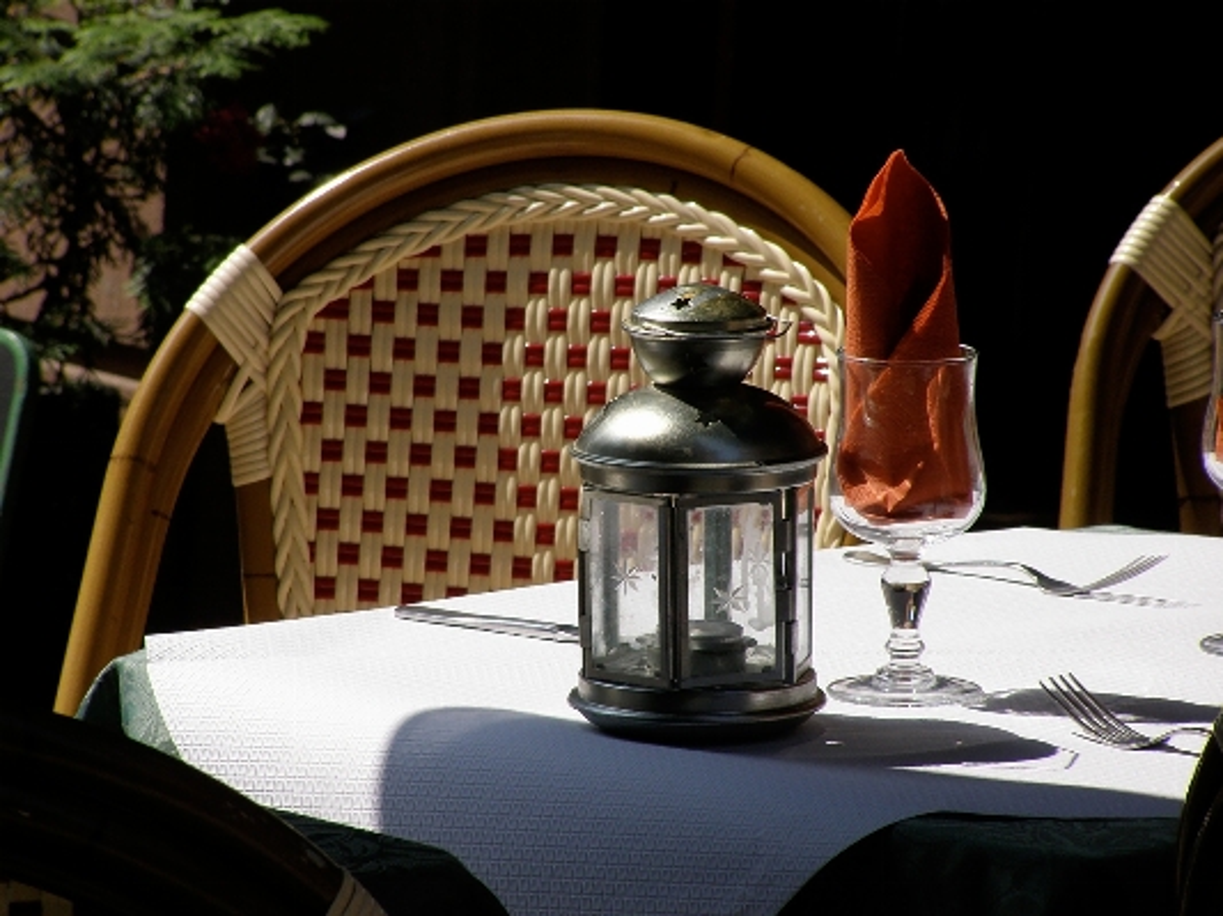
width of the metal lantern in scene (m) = 0.1
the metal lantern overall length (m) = 0.2
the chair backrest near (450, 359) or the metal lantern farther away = chair backrest
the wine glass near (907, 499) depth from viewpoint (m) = 1.4
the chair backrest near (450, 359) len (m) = 0.5
